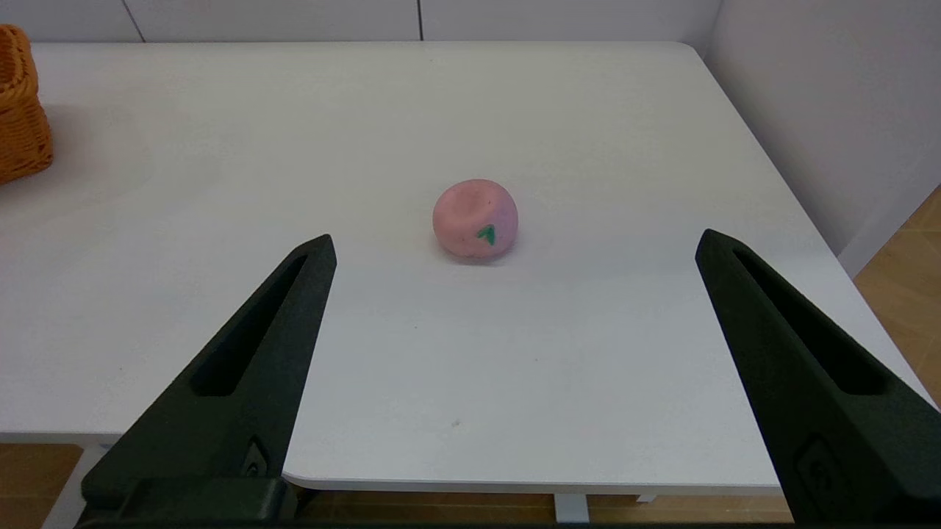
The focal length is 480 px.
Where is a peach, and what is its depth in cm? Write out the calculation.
Pixel: (475, 217)
Opposite edges: (432, 221), (518, 221)
Apparent size = 518 - 432 = 86 px
Physical size: about 6.8 cm
Distance = focal length * physical size / apparent size = 480 * 6.8 / 86 = 38.0 cm
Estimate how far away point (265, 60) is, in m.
0.63
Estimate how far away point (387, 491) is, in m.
0.28
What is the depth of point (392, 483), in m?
0.28
